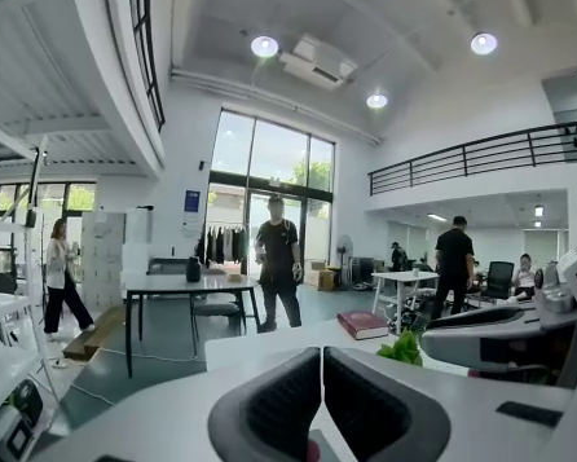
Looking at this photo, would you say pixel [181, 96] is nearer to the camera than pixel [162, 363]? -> no
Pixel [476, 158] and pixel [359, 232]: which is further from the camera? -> pixel [359, 232]
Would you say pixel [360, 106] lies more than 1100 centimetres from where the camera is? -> no
